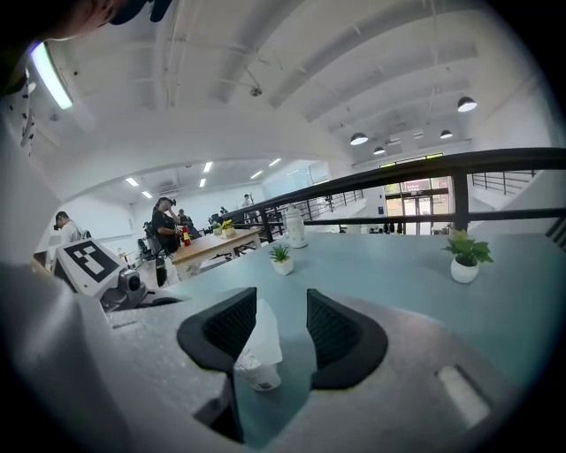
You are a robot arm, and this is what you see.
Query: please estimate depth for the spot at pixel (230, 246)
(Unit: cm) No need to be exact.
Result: 113 centimetres.
